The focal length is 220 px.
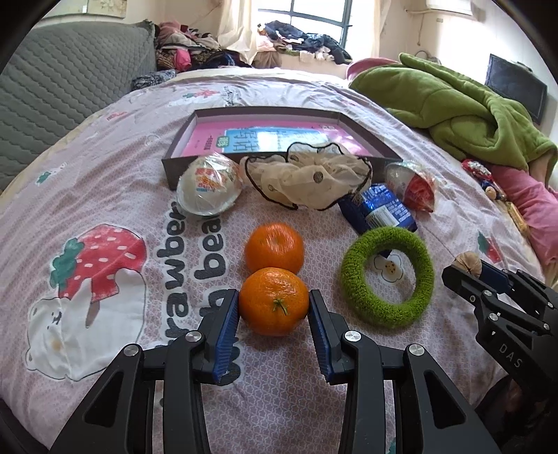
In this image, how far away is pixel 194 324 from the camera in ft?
0.394

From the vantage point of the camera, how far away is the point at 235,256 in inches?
6.04

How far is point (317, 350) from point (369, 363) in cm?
3.0

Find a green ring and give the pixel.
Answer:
(387, 276)

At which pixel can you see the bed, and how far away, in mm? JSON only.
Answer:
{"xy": [115, 175], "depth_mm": 219}

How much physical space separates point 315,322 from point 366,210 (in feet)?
0.363

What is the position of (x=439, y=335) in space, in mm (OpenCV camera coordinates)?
(127, 74, 118)

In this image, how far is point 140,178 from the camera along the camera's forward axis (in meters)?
0.216

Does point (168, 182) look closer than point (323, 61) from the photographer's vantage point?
Yes

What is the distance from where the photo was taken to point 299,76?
40.55 inches

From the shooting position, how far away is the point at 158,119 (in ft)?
1.199

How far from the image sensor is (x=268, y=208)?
185 mm

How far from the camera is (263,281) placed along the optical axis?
0.107 m

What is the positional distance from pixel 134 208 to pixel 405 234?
0.797ft

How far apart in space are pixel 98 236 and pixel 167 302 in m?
0.104

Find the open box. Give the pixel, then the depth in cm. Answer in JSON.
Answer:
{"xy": [244, 114], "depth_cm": 36.0}

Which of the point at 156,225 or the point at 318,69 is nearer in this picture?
the point at 156,225

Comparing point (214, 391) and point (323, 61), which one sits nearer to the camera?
point (214, 391)

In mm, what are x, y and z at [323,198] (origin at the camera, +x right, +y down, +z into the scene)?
(35, -30, 153)

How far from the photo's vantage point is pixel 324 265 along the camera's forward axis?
0.506 feet
